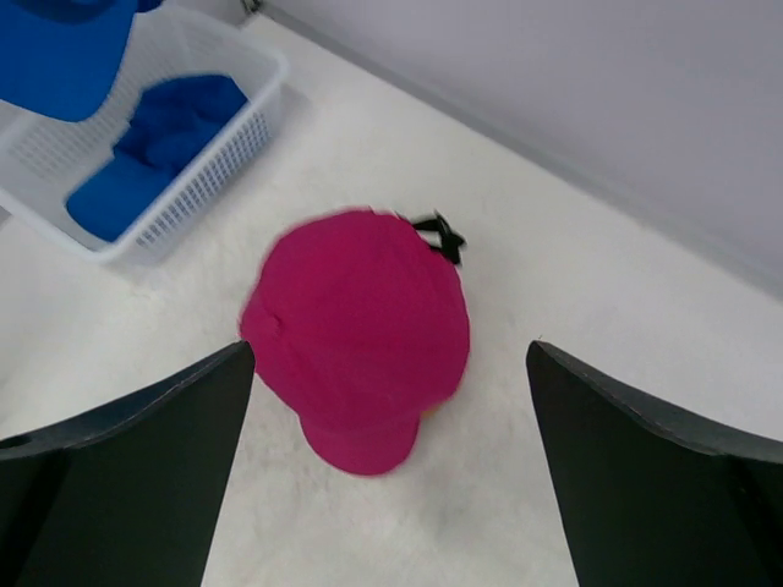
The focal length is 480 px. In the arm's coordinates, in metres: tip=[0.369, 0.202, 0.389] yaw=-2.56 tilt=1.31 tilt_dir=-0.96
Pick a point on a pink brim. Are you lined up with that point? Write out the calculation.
Pink brim: at (373, 453)
Spot straight below the gripper: (423, 467)
Gap right in the image ≈ -0.043 m
Gap up in the image ≈ 0.006 m
Image right, in the arm's axes = (cos(yaw), sin(yaw)) = (cos(-2.56), sin(-2.56)) = (-0.836, -0.549)
Image up, in the arm's axes = (-sin(yaw), cos(yaw)) = (0.549, -0.836)
Move = gap right × image right + gap up × image up = -0.043 × (-0.836, -0.549) + 0.006 × (0.549, -0.836) = (0.039, 0.019) m
New position = tip + move = (0.369, 0.202) + (0.039, 0.019) = (0.408, 0.221) m
Length of the move = √(0.039² + 0.019²) = 0.043 m
Lined up (within 0.02 m)? 0.043 ≥ 0.02, so no
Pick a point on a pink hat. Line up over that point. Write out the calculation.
Pink hat: at (355, 324)
Spot straight below the gripper: (423, 467)
Gap right in the image ≈ -0.035 m
Gap up in the image ≈ 0.066 m
Image right, in the arm's axes = (cos(yaw), sin(yaw)) = (cos(-2.56), sin(-2.56)) = (-0.836, -0.549)
Image up, in the arm's axes = (-sin(yaw), cos(yaw)) = (0.549, -0.836)
Move = gap right × image right + gap up × image up = -0.035 × (-0.836, -0.549) + 0.066 × (0.549, -0.836) = (0.065, -0.036) m
New position = tip + move = (0.369, 0.202) + (0.065, -0.036) = (0.434, 0.166) m
Length of the move = √(0.065² + (-0.036)²) = 0.074 m
Lined up already (within 0.02 m)? 0.074 ≥ 0.02, so no
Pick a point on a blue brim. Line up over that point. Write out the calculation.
Blue brim: at (58, 66)
Spot straight below the gripper: (423, 467)
Gap right in the image ≈ -0.297 m
Gap up in the image ≈ 0.302 m
Image right, in the arm's axes = (cos(yaw), sin(yaw)) = (cos(-2.56), sin(-2.56)) = (-0.836, -0.549)
Image up, in the arm's axes = (-sin(yaw), cos(yaw)) = (0.549, -0.836)
Move = gap right × image right + gap up × image up = -0.297 × (-0.836, -0.549) + 0.302 × (0.549, -0.836) = (0.414, -0.089) m
New position = tip + move = (0.369, 0.202) + (0.414, -0.089) = (0.783, 0.113) m
Length of the move = √(0.414² + (-0.089)²) = 0.423 m
Lined up already (within 0.02 m)? 0.423 ≥ 0.02, so no
